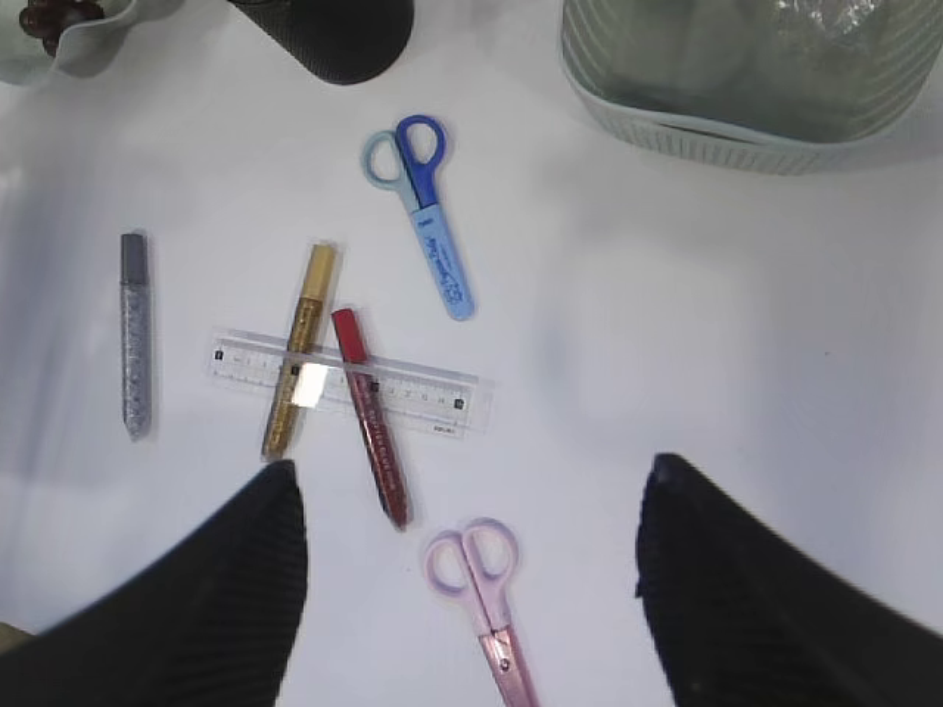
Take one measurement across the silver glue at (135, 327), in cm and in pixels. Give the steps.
Physical size ~ 12.9 cm
Endpoints: (134, 233), (137, 438)
Apparent size = sqrt((137 - 134)**2 + (438 - 233)**2) = 205 px
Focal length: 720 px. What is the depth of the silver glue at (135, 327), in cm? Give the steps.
Depth = focal length * physical size / apparent size = 720 * 12.9 / 205 = 45.3 cm
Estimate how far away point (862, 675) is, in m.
0.062
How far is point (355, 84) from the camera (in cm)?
44.0
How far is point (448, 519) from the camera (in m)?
0.402
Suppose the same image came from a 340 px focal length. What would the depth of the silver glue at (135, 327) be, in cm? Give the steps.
Depth = focal length * physical size / apparent size = 340 * 12.9 / 205 = 21.4 cm
